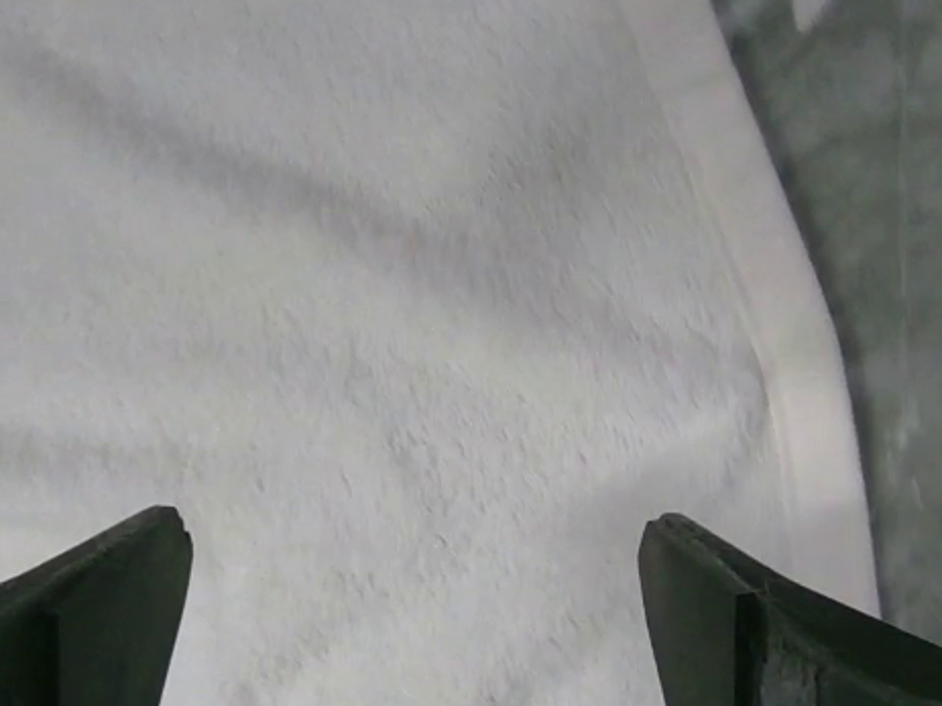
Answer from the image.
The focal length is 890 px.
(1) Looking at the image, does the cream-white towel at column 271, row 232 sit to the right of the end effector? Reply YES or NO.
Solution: NO
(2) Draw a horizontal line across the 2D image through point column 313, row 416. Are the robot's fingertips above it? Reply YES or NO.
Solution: NO
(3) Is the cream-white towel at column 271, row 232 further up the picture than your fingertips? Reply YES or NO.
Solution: YES
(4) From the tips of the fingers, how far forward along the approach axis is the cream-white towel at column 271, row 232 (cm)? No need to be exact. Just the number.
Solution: 10
